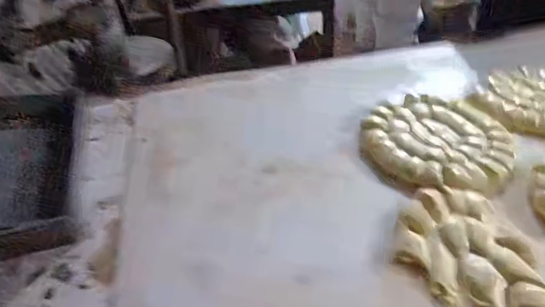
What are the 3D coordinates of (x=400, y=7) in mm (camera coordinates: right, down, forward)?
(815, -927, 2578)

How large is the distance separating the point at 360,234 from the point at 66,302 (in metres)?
0.448

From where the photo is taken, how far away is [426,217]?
64.5 centimetres

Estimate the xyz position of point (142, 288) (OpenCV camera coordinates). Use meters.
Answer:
(-0.175, 0.181, 0.547)

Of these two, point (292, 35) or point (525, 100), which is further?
point (292, 35)

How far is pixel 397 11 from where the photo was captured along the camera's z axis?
2596mm

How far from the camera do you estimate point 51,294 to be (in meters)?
0.609

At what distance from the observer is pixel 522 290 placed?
1.850ft

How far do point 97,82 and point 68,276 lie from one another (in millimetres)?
496

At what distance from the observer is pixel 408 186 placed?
691mm

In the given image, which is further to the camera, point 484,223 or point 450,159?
point 450,159

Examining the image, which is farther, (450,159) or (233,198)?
(450,159)

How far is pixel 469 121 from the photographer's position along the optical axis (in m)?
0.845

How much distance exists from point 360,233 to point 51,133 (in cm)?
59.9

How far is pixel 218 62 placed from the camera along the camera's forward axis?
5.976ft

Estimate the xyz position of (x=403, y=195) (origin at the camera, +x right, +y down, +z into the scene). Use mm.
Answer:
(220, 71, 680)

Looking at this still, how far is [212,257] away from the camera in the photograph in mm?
584

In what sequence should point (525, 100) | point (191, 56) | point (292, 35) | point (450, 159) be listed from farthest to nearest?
point (292, 35) → point (191, 56) → point (525, 100) → point (450, 159)

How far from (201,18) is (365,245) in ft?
4.474

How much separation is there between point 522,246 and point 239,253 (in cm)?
42.3

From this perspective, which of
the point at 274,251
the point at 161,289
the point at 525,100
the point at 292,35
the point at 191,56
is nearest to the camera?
the point at 161,289

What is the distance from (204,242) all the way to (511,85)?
77.1 centimetres

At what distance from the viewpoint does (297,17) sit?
2.394 metres
